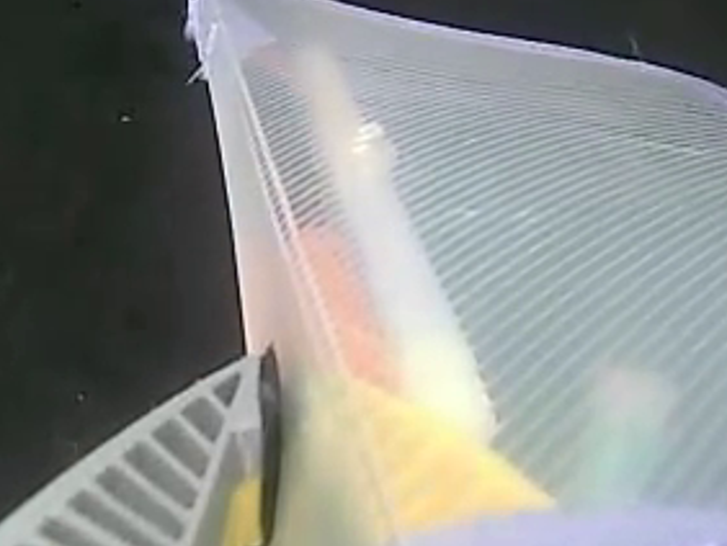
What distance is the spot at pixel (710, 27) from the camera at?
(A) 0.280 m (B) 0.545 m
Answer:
A
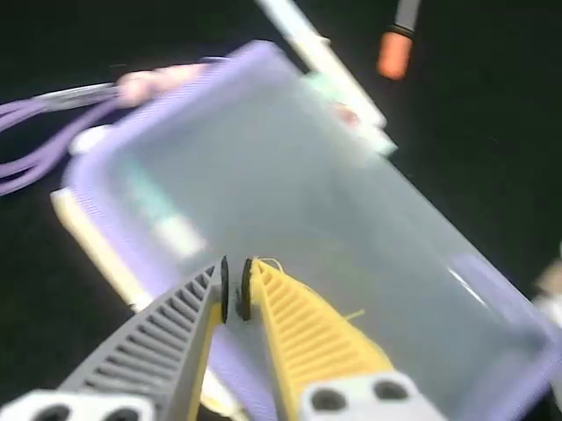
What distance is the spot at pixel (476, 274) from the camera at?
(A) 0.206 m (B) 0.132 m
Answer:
A
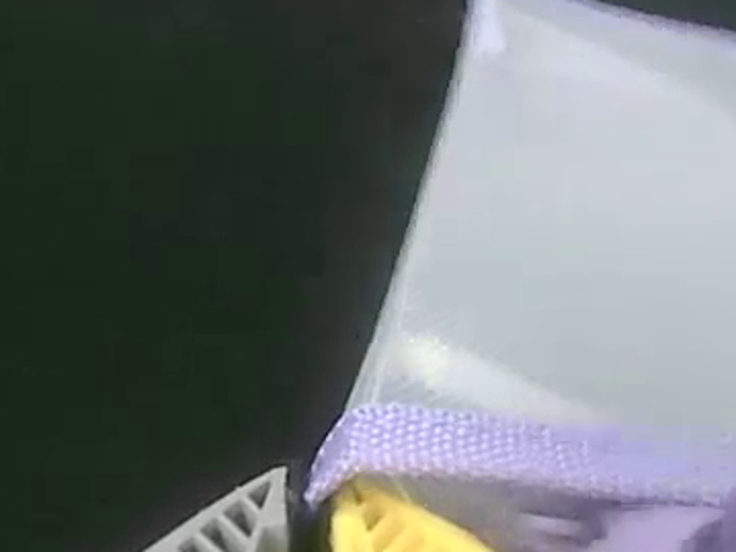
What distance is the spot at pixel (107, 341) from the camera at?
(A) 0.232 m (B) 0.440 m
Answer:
A
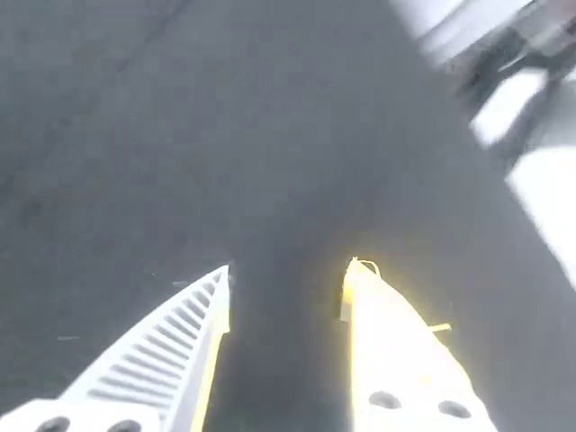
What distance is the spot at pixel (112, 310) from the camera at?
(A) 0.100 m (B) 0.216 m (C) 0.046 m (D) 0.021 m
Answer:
B
